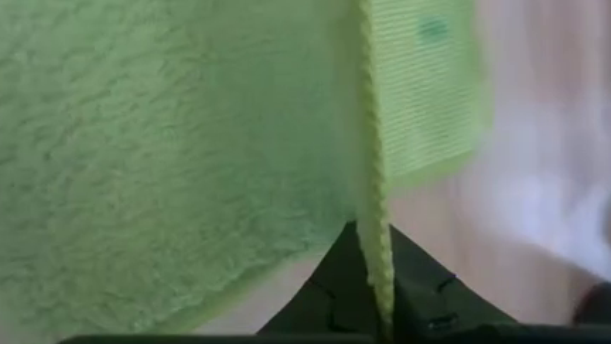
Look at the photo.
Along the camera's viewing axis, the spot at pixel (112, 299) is 12 centimeters out.
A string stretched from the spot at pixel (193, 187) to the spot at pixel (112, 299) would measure 3 centimeters.
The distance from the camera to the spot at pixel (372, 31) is 15 centimeters.
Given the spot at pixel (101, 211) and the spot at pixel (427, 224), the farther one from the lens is the spot at pixel (427, 224).
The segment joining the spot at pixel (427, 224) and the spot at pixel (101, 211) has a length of 12 centimeters.
